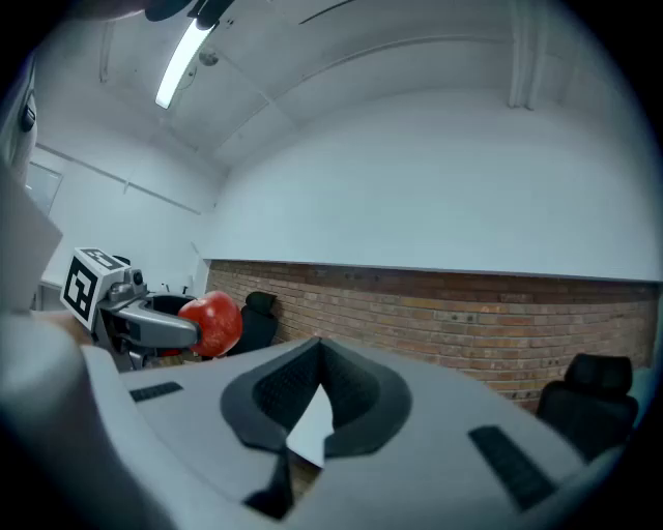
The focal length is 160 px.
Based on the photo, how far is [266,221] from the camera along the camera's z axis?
1.272 m

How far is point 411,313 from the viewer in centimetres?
76.8

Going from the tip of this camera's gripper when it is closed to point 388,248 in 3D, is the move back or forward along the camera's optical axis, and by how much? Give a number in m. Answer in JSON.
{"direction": "forward", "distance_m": 0.657}

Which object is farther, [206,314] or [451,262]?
[451,262]

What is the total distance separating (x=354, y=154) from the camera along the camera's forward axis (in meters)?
0.991

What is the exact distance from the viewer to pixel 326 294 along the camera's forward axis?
1.032 metres

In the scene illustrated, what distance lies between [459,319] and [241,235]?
1.820m

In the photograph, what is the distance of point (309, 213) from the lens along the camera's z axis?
3.465 feet

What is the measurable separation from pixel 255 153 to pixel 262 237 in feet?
5.039

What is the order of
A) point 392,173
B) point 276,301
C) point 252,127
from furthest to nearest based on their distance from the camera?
point 252,127 → point 276,301 → point 392,173

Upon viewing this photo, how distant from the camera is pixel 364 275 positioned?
0.941 metres

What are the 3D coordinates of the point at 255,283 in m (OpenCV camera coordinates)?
(-0.701, 0.178, 1.397)

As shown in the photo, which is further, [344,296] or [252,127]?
[252,127]

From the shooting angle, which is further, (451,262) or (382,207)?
(382,207)

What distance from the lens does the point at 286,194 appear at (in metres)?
1.227

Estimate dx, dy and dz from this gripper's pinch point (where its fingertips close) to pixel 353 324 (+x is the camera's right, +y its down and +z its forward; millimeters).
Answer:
(152, 310, 797)

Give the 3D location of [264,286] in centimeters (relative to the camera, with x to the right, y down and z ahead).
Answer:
(-57.5, 19.5, 132.5)

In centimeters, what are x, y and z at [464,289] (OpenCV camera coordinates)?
(70.0, 13.0, 66.2)

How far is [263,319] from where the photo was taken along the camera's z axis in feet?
3.527

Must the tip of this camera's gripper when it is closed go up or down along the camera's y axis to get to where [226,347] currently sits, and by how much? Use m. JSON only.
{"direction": "down", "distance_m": 0.036}

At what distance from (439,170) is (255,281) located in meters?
1.654

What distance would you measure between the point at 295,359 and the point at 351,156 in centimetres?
125.6

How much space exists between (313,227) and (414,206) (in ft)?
2.042

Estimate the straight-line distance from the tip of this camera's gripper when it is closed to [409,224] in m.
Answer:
0.798

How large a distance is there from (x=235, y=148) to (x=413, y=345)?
306.9cm

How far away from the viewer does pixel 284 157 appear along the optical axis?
1.401 meters

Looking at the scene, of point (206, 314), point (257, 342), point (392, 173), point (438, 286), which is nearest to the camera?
point (206, 314)
